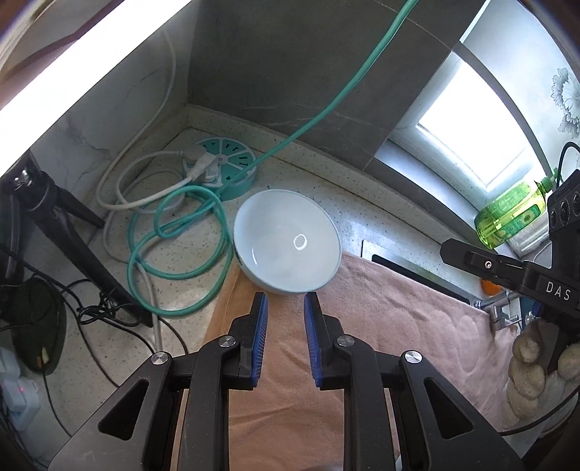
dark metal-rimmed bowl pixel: no dark metal-rimmed bowl visible
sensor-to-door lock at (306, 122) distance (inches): no door lock in view
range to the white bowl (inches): 9
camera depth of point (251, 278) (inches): 7
